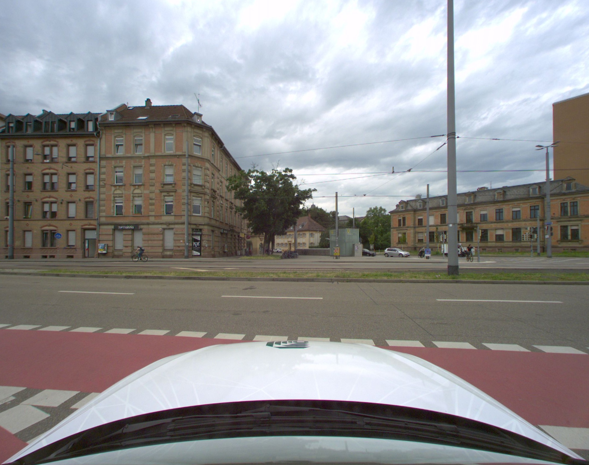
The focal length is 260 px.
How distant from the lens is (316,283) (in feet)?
31.2

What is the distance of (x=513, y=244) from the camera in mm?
53689

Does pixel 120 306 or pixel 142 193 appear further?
pixel 142 193

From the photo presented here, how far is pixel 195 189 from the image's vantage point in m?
29.4

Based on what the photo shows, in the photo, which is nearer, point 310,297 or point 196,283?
point 310,297

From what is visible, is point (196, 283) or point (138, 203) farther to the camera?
point (138, 203)

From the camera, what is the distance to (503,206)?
5521 centimetres

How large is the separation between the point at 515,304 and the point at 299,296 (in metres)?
5.29

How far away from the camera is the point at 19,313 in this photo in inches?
227

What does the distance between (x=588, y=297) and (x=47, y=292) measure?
16.3 metres

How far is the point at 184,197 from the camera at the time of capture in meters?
28.7

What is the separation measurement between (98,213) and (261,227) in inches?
763

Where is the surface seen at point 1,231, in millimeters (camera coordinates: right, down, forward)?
(-34600, -129, 28952)

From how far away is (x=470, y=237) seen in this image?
66862 mm

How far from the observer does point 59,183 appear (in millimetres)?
29116

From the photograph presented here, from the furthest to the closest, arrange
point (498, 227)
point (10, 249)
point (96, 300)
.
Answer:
point (498, 227)
point (10, 249)
point (96, 300)

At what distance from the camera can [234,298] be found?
706 cm

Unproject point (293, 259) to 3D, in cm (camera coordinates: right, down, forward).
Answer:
(-19, 301, 2878)

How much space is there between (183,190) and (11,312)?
24.4 metres

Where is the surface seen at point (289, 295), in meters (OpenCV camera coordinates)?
(-0.18, 1.83, 7.46)

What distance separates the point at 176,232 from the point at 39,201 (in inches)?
669

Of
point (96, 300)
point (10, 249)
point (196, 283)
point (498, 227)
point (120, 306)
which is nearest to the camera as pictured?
point (120, 306)

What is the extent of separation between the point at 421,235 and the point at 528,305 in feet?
216
